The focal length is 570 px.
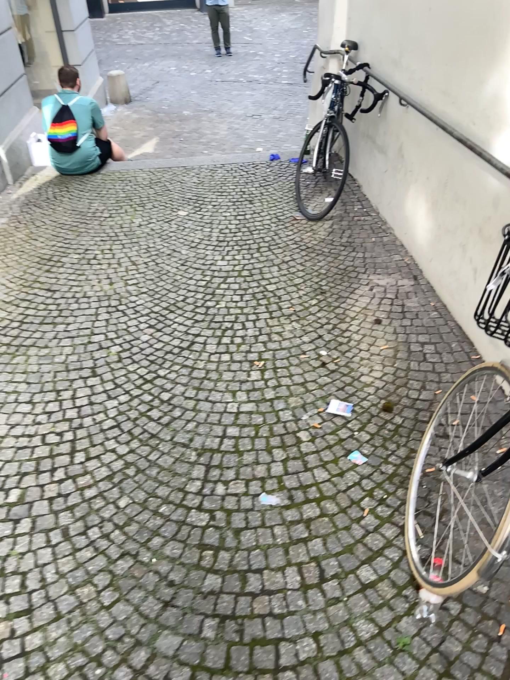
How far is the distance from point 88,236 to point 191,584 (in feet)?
9.24

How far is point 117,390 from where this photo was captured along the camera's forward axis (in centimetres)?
252

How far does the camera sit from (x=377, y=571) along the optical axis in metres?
1.73

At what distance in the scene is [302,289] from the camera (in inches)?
127

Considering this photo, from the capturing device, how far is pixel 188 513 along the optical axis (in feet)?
6.40

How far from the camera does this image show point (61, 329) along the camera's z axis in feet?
9.64

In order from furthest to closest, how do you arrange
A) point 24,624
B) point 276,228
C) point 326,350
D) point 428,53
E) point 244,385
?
point 276,228, point 428,53, point 326,350, point 244,385, point 24,624

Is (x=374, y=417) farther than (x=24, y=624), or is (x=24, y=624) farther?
(x=374, y=417)

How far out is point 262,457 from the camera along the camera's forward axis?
2.16 metres

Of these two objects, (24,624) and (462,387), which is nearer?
(24,624)

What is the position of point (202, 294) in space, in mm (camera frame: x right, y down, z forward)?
(-296, -216, 3221)

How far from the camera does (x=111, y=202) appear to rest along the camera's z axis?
4.50 metres

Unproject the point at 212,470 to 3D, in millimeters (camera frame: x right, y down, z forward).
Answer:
(-155, 514, 2115)

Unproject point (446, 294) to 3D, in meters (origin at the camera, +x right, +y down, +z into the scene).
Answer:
(0.97, -0.19, 2.85)

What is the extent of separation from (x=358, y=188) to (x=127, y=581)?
11.2ft

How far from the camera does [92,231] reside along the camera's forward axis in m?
4.02

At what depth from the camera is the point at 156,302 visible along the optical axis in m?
3.15

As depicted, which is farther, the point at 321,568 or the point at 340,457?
the point at 340,457

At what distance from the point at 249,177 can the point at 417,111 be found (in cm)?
195

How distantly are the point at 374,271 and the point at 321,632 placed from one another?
86.2 inches

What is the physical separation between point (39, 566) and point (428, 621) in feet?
3.90

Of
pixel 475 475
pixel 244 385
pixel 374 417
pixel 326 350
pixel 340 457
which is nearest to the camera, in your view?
pixel 475 475

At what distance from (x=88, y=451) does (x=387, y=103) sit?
281 cm
